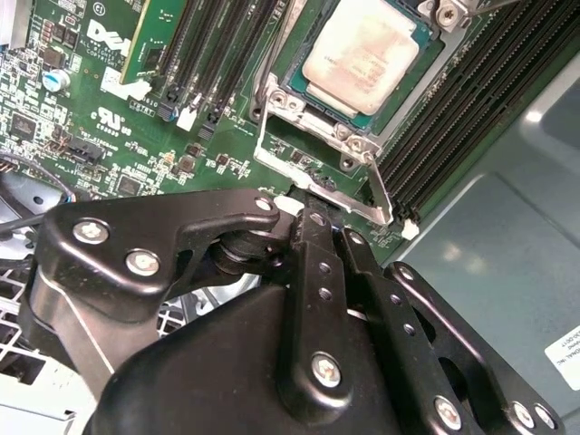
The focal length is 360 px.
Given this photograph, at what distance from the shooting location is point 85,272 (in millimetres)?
64

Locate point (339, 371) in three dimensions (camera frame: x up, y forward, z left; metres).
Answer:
(-0.027, 0.063, -0.009)

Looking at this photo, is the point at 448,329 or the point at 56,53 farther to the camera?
the point at 56,53

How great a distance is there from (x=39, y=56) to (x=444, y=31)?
188 millimetres

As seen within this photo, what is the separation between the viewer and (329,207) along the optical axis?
0.148 metres

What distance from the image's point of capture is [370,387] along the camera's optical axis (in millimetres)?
71

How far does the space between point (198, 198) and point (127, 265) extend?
3.7 centimetres

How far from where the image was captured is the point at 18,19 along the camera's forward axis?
0.492ft

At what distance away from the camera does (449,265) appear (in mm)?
190

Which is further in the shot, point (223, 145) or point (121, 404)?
point (223, 145)

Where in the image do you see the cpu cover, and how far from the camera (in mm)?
(282, 101), 173 mm

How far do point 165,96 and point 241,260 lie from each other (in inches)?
3.74

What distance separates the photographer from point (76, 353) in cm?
6.5

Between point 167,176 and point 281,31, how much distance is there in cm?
9.8

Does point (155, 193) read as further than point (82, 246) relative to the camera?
Yes

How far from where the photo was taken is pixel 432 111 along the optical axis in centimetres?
18.3

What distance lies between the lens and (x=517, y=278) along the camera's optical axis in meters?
0.153

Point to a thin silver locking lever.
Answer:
[378, 193]

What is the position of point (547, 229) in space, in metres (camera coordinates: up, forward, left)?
(-0.006, 0.149, -0.109)
